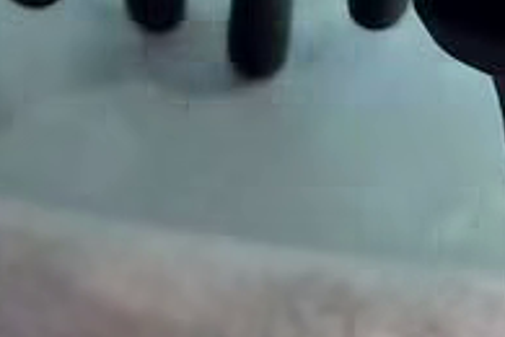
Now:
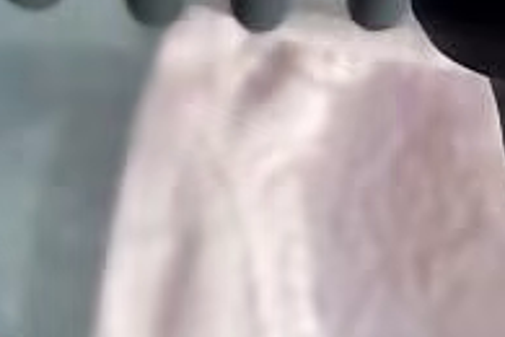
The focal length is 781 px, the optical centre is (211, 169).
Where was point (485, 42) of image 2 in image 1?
on the gripper
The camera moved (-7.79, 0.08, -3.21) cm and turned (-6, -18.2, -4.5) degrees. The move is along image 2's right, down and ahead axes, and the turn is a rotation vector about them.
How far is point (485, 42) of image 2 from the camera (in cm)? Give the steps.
Same point in image 1: it moves with the camera, so can't triangulate
Depth ≈ 6.7 cm
